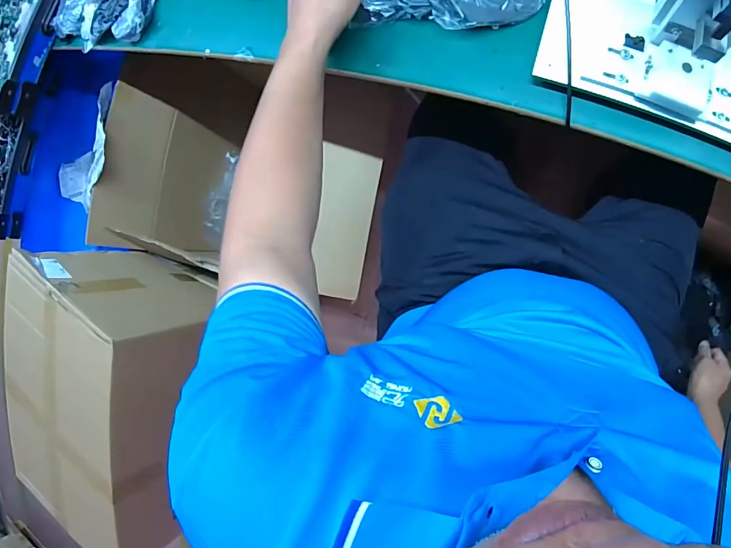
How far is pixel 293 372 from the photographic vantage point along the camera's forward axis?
28.1 centimetres

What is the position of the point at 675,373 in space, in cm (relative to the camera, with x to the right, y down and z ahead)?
(43.9, 15.5, 52.2)

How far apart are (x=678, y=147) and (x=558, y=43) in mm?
174

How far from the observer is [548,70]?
391 mm

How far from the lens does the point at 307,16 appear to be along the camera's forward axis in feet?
1.285

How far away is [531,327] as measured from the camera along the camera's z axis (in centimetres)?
36.6

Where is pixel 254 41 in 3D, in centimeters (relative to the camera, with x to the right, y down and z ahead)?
(-16.0, -30.0, 52.4)

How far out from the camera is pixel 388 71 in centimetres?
46.6

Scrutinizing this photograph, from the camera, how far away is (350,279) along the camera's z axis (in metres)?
0.879

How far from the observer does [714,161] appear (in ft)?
1.204

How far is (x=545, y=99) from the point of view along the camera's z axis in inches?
16.49

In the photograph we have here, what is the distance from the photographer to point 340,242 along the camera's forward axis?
0.853 meters

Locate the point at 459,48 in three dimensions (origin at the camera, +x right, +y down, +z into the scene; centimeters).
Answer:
(9.5, -24.8, 43.8)
